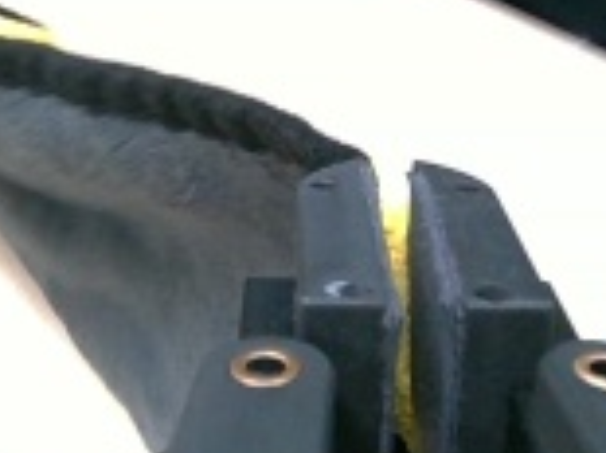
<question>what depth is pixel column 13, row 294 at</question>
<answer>345 mm, roughly.</answer>
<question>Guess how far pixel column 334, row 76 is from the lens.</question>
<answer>Roughly 467 mm.</answer>
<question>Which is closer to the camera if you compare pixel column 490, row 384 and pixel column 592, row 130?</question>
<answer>Pixel column 490, row 384.</answer>
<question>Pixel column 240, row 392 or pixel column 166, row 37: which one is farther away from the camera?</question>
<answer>Looks like pixel column 166, row 37.</answer>
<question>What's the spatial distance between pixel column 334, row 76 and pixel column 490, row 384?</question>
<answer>Around 406 mm.</answer>
